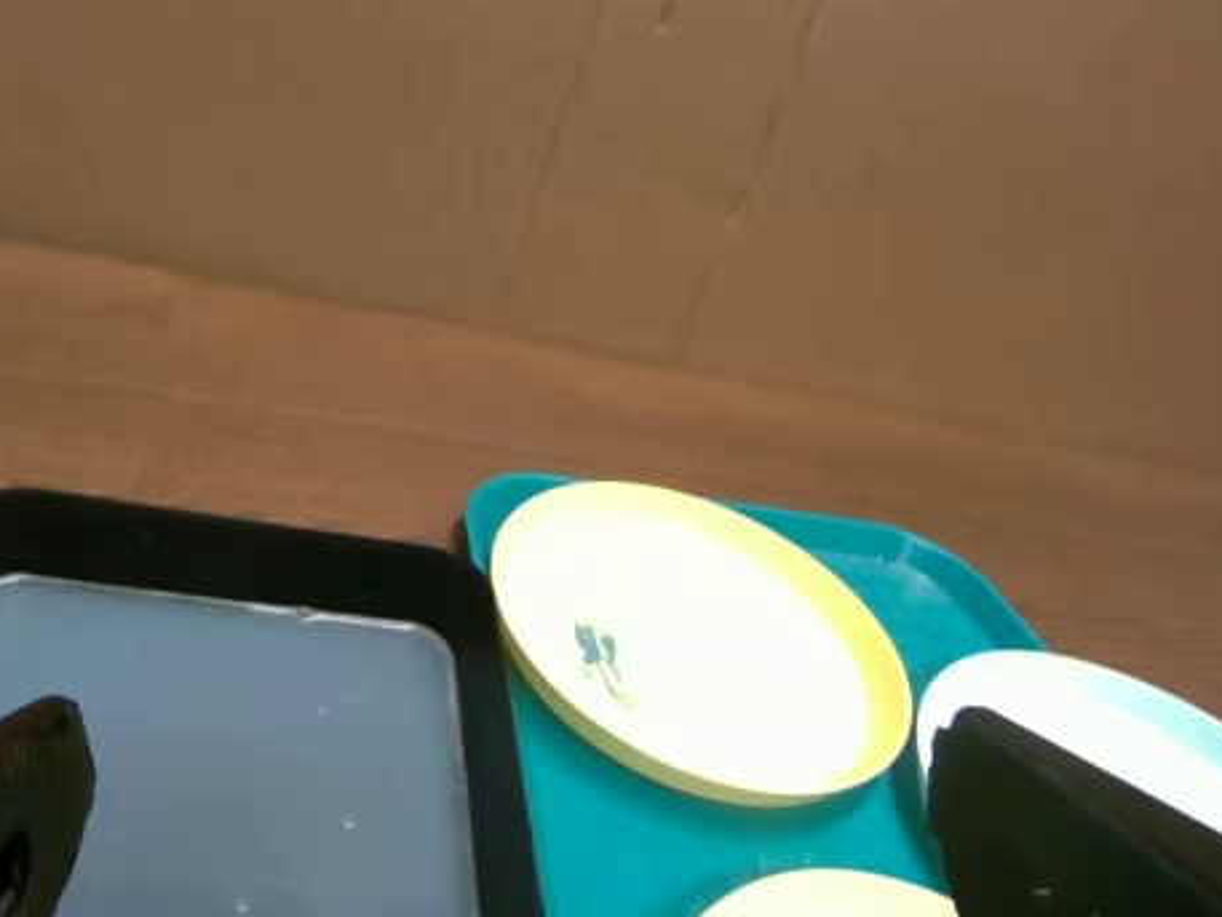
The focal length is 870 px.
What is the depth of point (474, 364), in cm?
57.4
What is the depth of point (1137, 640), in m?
0.508
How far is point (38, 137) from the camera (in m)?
0.521
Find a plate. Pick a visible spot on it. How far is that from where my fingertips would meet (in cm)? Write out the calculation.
Where the fingertips would meet: at (506, 746), depth ≈ 9.5 cm
Plate: at (704, 650), depth ≈ 38.1 cm
Ahead = object depth - fingertip depth = 38.1 - 9.5 = 28.6 cm
Right of the fingertips ≈ 8.4 cm
Down from the fingertips ≈ 5.9 cm
Total distance = √(ahead² + right² + down²) = √(28.6² + 8.4² + 5.9²) = 30.4 cm
